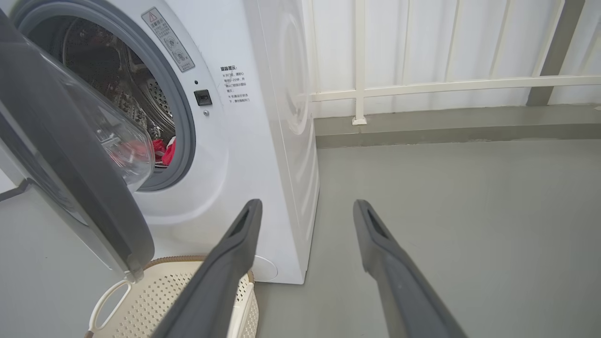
1. Estimate how far the surface at (252, 49) lies from the surface at (504, 324) in the physical scene.
Roughly 65.0 cm.
2. Between the surface at (344, 243) and the surface at (439, 176), which is further from where the shot was taken?
The surface at (439, 176).
3. The surface at (344, 243) is how far from the surface at (439, 176)?
Roughly 46.2 cm.
4. how far away is the surface at (285, 280) from the camera in this shot
Roughly 54.0 cm.
5. Is the surface at (503, 160) at a shallower depth than the surface at (504, 324)? Return a boolean.
False
6. camera to the surface at (251, 323) distance pls
Roughly 43.3 cm.
7. From the camera, how far is the surface at (252, 49)?
Roughly 28.1 cm.
